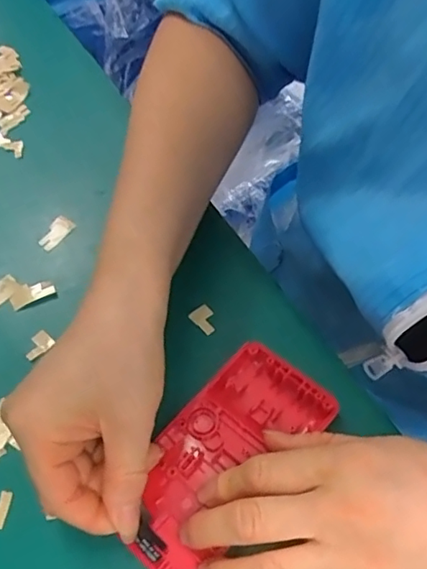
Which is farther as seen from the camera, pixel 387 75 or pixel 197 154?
pixel 197 154

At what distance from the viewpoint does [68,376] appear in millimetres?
243

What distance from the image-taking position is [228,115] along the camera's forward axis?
1.129 ft

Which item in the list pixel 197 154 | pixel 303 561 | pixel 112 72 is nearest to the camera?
pixel 303 561

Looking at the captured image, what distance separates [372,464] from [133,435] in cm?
10.2

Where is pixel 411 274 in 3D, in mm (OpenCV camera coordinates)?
(79, -4, 228)

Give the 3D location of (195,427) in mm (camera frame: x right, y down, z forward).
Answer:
(-9, 75, 290)

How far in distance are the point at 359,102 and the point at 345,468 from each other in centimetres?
16.4

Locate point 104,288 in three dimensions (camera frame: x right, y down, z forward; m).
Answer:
(-0.051, 0.002, 0.262)

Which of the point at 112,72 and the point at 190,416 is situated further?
the point at 112,72

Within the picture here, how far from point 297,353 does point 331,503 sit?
12.3 cm

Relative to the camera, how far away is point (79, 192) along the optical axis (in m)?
0.47

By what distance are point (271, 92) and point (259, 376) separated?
192 mm

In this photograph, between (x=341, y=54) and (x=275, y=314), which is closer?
(x=341, y=54)

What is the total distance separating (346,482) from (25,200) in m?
0.34

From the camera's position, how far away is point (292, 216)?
1.442 feet

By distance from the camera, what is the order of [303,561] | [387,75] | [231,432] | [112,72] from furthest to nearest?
[112,72] > [231,432] > [387,75] > [303,561]

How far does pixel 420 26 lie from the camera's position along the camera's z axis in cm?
23.4

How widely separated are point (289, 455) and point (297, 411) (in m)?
0.05

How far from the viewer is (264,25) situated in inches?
12.31

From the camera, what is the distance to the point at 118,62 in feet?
2.79

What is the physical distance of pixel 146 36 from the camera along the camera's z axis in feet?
2.67

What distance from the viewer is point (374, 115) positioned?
0.26m
